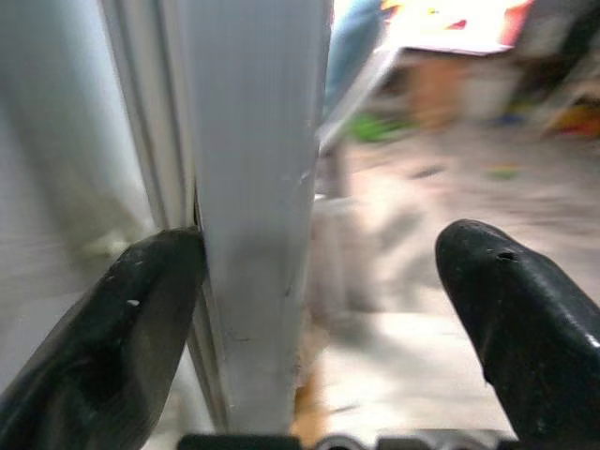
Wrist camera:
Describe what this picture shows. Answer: Two black gripper fingers reach toward the upright grey edge of a panel or frame, with a blurry, cluttered floor in the background on the right.
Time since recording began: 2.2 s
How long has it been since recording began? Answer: It has been 2.2 seconds since recording began.
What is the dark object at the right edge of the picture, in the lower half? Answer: It is a shiny black finger of the gripper.
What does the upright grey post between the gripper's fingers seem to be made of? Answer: Painted metal or plastic
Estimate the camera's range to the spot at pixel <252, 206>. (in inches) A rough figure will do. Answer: 4 in
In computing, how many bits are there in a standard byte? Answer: Eight bits
